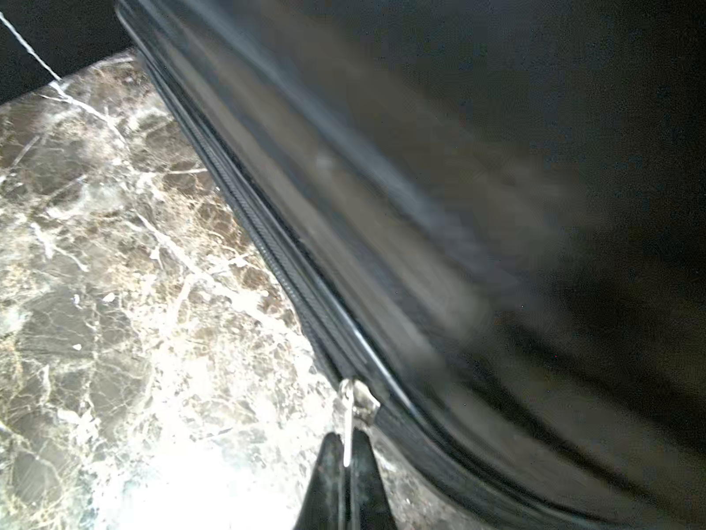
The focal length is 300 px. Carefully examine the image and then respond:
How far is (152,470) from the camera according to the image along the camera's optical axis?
0.168m

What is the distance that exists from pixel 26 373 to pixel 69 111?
0.292 metres

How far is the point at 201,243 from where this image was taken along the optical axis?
0.243m

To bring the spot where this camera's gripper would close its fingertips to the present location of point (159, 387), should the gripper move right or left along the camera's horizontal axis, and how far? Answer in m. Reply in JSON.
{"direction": "left", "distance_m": 0.125}

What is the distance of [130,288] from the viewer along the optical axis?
22.4cm

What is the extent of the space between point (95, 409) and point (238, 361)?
9.4cm

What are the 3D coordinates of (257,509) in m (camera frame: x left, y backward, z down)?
(0.053, -0.159, 0.125)

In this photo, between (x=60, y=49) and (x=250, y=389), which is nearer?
(x=250, y=389)

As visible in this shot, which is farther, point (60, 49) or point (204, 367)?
point (60, 49)

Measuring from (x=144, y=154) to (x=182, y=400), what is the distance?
239 millimetres

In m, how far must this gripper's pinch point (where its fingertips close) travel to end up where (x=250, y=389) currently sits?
0.116

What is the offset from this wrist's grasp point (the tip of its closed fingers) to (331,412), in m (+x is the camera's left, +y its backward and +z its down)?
(0.010, -0.087, 0.032)

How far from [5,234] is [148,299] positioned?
0.163 metres

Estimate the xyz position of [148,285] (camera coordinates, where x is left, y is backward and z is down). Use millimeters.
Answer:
(160, -226, 15)

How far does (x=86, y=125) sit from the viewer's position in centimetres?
32.0

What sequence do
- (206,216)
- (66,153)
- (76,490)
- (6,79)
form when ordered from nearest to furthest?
(76,490)
(206,216)
(66,153)
(6,79)

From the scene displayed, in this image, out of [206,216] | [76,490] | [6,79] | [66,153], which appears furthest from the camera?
[6,79]

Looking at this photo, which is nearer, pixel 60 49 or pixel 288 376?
pixel 288 376

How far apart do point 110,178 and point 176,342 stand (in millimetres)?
189

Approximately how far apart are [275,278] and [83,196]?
0.211 metres

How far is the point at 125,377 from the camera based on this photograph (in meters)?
0.193

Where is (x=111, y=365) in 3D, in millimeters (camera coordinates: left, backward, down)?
(167, -197, 64)

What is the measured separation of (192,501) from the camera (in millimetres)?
161

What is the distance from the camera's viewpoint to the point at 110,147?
0.301 m

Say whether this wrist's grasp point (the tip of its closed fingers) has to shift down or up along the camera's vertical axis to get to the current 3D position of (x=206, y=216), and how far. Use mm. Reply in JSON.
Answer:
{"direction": "up", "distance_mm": 92}

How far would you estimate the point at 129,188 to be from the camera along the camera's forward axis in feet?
0.898

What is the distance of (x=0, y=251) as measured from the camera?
0.242 metres
